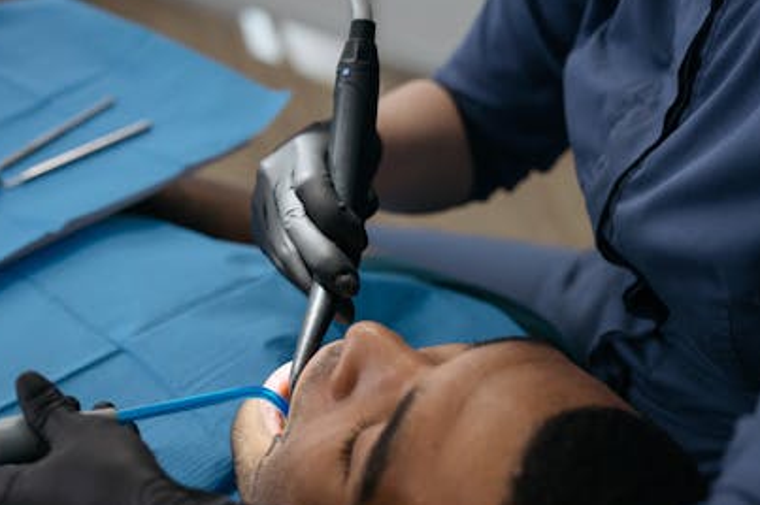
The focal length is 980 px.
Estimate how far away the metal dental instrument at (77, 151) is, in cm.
122.9
